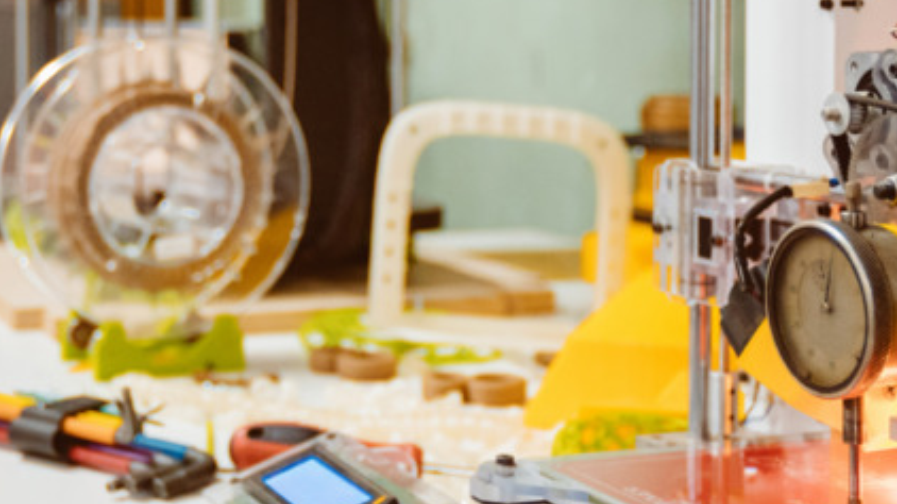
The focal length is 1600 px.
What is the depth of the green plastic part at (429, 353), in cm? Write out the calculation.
Edges: (299, 333), (500, 352)
Physical size: about 18.3 cm
Apparent size = sqrt((500 - 299)^2 + (352 - 333)^2) = 202 px
Depth = focal length * physical size / apparent size = 1600 * 18.3 / 202 = 145.0 cm
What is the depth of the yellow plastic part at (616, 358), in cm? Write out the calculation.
Edges: (526, 405), (686, 404)
Physical size: about 11.1 cm
Apparent size = sqrt((686 - 526)^2 + (405 - 404)^2) = 160 px
Depth = focal length * physical size / apparent size = 1600 * 11.1 / 160 = 111.0 cm
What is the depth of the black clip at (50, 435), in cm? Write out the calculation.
Edges: (9, 441), (107, 402)
Physical size: about 6.8 cm
Apparent size = sqrt((107 - 9)^2 + (441 - 402)^2) = 105 px
Depth = focal length * physical size / apparent size = 1600 * 6.8 / 105 = 103.6 cm
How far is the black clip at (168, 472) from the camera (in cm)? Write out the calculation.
Edges: (109, 490), (215, 460)
Physical size: about 6.8 cm
Apparent size = sqrt((215 - 109)^2 + (490 - 460)^2) = 110 px
Depth = focal length * physical size / apparent size = 1600 * 6.8 / 110 = 98.9 cm
